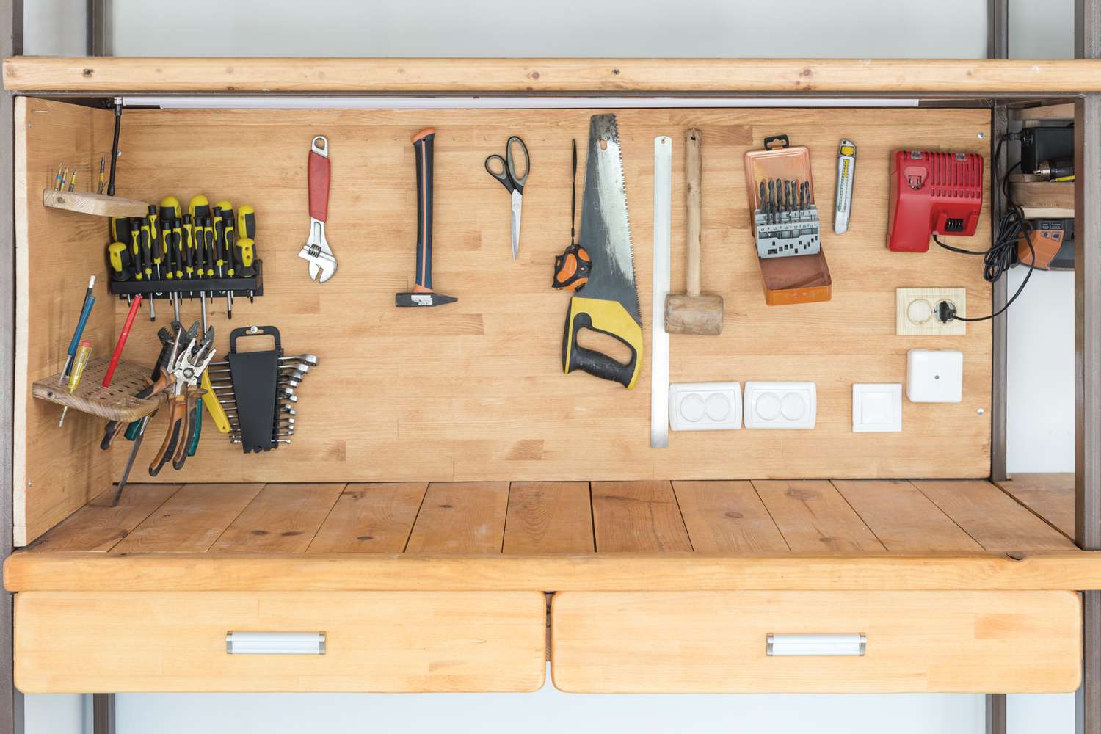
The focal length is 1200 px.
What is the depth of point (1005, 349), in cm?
199.8
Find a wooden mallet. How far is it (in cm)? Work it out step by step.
Position in the image: (693, 299)
Edge pixels: (691, 130), (693, 332)
Apparent span = √((693 - 691)² + (332 - 130)²) = 202 px
True span ≈ 32.7 cm
Distance = focal length · true span / apparent span = 1200 · 32.7 / 202 = 194.3 cm
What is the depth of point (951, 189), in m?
1.91
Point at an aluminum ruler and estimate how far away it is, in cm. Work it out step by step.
Position in the image: (660, 292)
Edge pixels: (656, 448), (663, 136)
Apparent span = √((663 - 656)² + (448 - 136)²) = 312 px
True span ≈ 51.0 cm
Distance = focal length · true span / apparent span = 1200 · 51.0 / 312 = 196.2 cm
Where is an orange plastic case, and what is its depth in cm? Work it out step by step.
Position in the image: (796, 268)
Edge pixels: (772, 138), (801, 303)
Apparent span = √((801 - 772)² + (303 - 138)²) = 168 px
True span ≈ 27.0 cm
Distance = focal length · true span / apparent span = 1200 · 27.0 / 168 = 192.9 cm
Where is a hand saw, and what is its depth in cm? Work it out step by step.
Position in the image: (608, 264)
Edge pixels: (605, 114), (605, 379)
Apparent span = 379 - 114 = 265 px
True span ≈ 43.0 cm
Distance = focal length · true span / apparent span = 1200 · 43.0 / 265 = 194.7 cm
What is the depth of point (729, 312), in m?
1.98
